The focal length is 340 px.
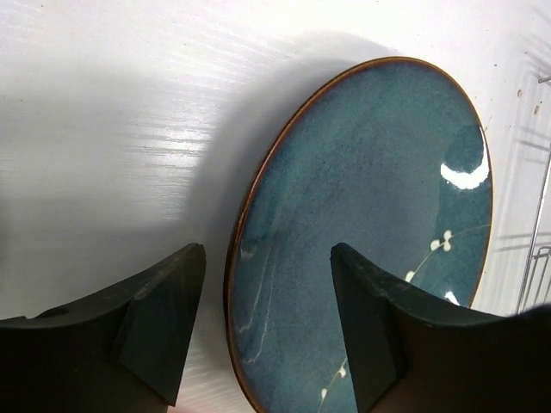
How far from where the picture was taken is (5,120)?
0.11m

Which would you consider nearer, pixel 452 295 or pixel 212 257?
pixel 212 257

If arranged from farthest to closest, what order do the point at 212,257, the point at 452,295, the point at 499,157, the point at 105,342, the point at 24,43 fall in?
the point at 499,157 → the point at 452,295 → the point at 212,257 → the point at 24,43 → the point at 105,342

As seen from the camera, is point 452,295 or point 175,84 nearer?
point 175,84

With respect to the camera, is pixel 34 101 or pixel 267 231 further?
pixel 267 231

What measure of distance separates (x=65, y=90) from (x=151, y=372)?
0.10m

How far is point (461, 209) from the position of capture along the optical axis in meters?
0.24

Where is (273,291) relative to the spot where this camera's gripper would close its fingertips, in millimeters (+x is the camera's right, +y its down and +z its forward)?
(4, 20, 5)

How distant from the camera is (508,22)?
0.27 m

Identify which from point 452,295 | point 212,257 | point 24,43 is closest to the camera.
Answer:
point 24,43

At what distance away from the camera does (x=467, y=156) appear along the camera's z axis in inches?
8.74

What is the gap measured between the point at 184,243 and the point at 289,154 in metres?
0.06

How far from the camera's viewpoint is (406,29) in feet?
0.67

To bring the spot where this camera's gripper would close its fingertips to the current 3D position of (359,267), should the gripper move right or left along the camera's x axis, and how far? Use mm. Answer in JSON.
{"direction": "right", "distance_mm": 32}

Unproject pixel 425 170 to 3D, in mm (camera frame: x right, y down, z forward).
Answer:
(95, -26, 215)

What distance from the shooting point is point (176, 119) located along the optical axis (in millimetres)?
136

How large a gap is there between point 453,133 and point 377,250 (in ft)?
0.29

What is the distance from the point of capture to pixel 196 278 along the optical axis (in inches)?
5.65

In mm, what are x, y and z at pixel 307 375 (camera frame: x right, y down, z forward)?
(16, 88, 179)

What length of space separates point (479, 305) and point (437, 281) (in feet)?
0.41

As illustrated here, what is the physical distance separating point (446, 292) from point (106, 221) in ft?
0.76

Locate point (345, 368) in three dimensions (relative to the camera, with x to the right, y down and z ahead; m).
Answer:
(0.040, 0.094, 0.200)

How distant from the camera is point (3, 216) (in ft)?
0.36

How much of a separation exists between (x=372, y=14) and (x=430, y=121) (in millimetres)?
69

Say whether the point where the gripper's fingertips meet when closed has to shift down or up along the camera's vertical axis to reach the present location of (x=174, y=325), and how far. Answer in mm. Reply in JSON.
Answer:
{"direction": "down", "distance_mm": 23}

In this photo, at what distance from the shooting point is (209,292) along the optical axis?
6.21 inches

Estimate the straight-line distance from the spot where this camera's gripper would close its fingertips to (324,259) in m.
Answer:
0.04
